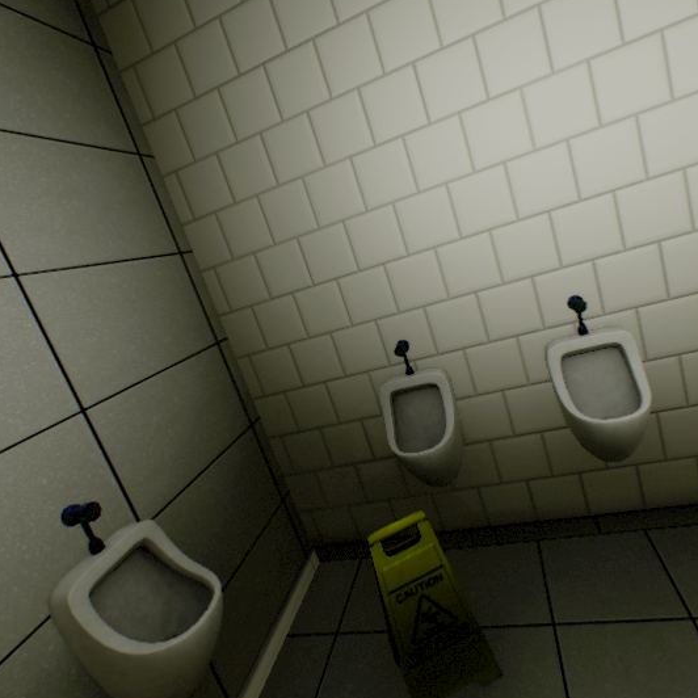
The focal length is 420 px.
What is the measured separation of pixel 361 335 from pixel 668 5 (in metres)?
1.74

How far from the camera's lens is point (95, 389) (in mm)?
1576

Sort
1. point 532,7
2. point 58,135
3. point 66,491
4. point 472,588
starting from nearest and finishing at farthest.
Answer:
point 66,491 < point 532,7 < point 58,135 < point 472,588

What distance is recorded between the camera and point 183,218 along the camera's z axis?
87.0 inches

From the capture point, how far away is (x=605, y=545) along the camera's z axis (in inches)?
78.0

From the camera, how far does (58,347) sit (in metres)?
1.49

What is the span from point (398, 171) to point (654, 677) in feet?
7.03

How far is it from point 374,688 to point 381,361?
1.38 meters

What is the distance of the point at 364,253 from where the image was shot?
1993mm

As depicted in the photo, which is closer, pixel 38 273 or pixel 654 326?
pixel 38 273

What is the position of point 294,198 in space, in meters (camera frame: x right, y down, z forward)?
(-0.25, -0.72, 2.01)

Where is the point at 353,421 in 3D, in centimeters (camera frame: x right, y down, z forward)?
(3, 39, 228)

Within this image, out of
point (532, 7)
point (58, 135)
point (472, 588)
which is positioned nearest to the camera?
point (532, 7)

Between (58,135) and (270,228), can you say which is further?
(270,228)

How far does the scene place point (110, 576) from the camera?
145 cm

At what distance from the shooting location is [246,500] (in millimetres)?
2169

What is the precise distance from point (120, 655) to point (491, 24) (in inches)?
97.8

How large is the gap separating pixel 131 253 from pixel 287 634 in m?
1.99

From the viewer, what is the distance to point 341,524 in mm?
2509

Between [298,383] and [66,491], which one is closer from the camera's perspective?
[66,491]

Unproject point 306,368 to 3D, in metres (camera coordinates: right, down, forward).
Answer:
(-0.22, 0.10, 2.27)

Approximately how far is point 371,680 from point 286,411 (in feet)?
4.19

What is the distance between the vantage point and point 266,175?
79.4 inches
